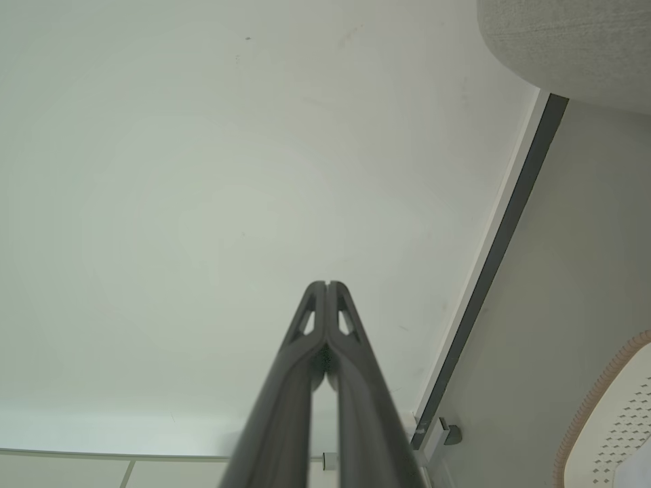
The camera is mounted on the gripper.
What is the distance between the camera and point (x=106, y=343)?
0.854 m

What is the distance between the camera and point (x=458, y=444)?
0.915 m

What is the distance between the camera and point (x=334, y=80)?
0.603 m

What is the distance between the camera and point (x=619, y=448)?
0.385 m

